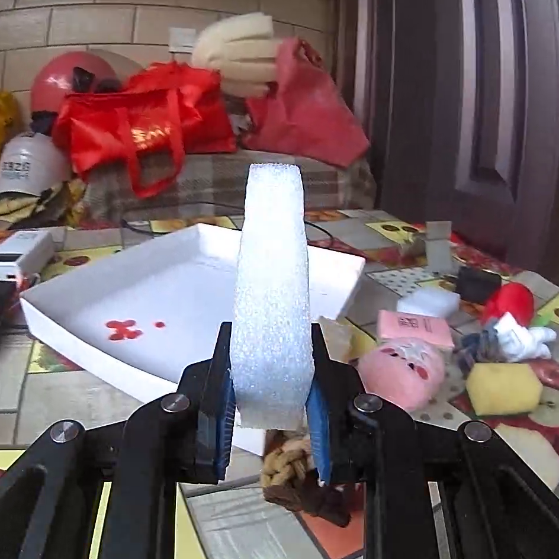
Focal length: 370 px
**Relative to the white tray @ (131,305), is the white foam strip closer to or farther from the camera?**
closer

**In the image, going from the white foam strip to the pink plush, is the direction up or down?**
down

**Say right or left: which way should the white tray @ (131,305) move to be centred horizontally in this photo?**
right

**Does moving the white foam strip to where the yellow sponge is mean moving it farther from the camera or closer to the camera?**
farther

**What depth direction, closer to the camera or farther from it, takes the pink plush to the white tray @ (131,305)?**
farther

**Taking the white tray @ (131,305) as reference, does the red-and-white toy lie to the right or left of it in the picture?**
right

